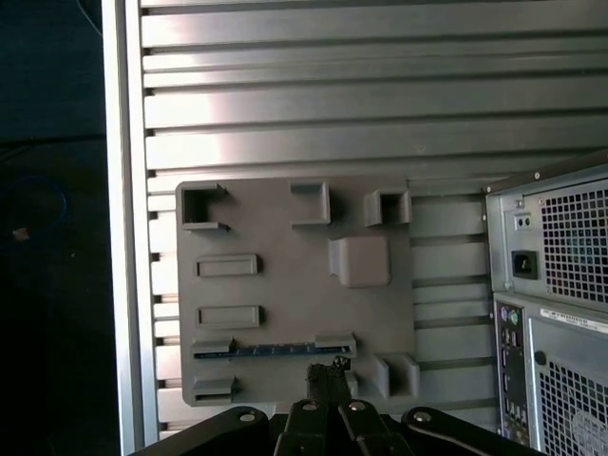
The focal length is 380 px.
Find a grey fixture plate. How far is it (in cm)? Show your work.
Pixel: (264, 270)
Endpoints: (180, 298), (410, 290)
Size in pixels = sqrt((410 - 180)^2 + (298 - 290)^2) = 230 px
Actual size ≈ 21.5 cm
Distance = focal length * actual size / size in pixels = 380 * 21.5 / 230 = 35.5 cm
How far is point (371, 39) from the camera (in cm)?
36.6
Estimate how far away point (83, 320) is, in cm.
115.8
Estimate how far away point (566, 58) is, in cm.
36.9
